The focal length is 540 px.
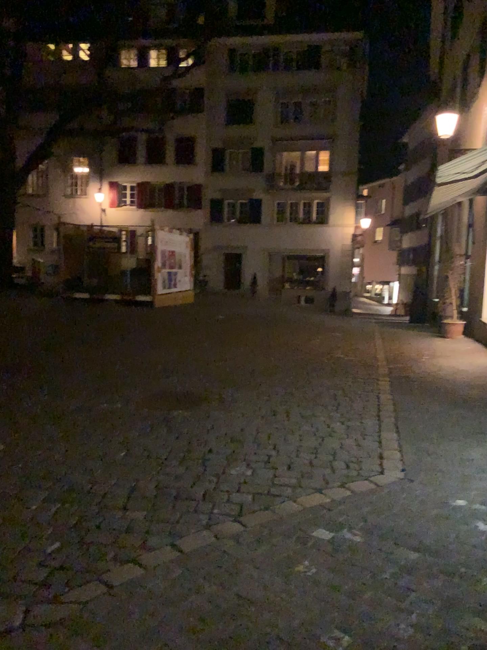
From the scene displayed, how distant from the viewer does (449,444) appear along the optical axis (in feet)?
13.6

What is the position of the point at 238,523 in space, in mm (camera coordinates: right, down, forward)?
(-22, 1126, 2959)

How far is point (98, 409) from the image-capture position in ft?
16.4

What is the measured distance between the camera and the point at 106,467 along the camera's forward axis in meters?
3.71

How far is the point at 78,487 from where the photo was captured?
3.39 metres

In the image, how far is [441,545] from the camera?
8.91 ft

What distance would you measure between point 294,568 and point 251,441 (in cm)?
175

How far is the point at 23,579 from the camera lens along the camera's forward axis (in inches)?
96.2

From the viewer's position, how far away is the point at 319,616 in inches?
86.7

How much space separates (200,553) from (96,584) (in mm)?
511

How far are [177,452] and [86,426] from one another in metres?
0.95

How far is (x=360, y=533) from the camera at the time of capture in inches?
112

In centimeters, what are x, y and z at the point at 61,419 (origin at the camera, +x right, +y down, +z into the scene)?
(-157, 87, 466)

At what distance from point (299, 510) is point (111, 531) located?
1.06 m

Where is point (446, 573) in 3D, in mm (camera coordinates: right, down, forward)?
(940, 1178, 2482)

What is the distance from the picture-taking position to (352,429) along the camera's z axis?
4551mm
